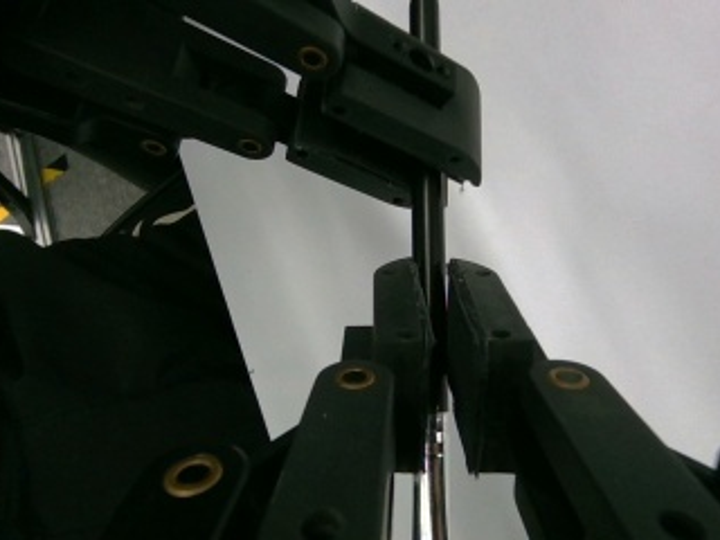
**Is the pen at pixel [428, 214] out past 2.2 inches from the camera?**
Yes

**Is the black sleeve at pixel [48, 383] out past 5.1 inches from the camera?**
Yes

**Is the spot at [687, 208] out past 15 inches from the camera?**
No

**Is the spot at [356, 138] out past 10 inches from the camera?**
No

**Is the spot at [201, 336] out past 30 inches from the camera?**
No

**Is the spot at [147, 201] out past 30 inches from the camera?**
No

